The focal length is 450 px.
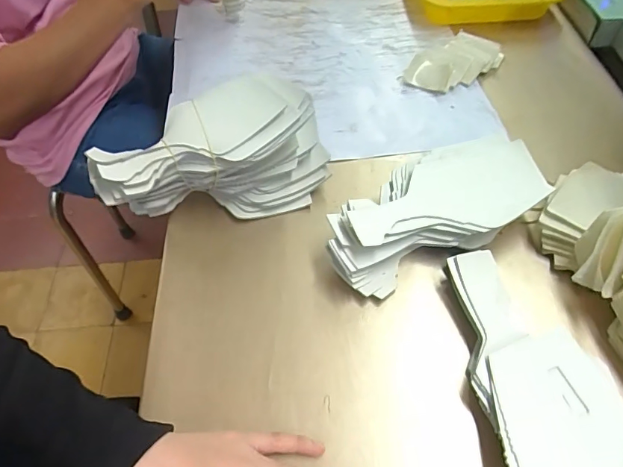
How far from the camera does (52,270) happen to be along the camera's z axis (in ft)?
4.019

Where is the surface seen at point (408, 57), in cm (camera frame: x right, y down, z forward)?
(12.0, -21.9, 56.2)

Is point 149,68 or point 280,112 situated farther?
point 149,68

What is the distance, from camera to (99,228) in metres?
1.226

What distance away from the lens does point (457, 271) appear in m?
0.381

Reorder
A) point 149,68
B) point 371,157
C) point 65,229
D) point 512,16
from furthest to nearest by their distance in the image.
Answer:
point 65,229 > point 149,68 > point 512,16 > point 371,157

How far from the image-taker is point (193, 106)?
0.449m

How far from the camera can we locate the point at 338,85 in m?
0.550

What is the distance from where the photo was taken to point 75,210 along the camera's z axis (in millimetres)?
1205

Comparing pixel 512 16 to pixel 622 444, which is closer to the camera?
pixel 622 444

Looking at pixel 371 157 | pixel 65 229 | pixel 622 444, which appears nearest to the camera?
pixel 622 444

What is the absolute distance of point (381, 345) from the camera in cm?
37.0

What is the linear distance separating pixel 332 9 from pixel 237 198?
1.132 feet

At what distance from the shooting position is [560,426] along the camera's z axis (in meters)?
0.308

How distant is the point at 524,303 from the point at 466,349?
0.061 m

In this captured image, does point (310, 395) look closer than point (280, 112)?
Yes

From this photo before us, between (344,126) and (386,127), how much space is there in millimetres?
47

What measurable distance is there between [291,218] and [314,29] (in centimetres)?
30.8

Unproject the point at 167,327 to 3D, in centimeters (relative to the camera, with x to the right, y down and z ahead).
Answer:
(-12.7, 8.3, 40.0)

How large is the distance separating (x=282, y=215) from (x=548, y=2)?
1.474 ft

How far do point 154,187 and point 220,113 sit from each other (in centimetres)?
9.5

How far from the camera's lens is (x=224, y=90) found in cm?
45.2

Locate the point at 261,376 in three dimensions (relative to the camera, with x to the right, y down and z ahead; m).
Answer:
(-0.041, 0.117, 0.369)
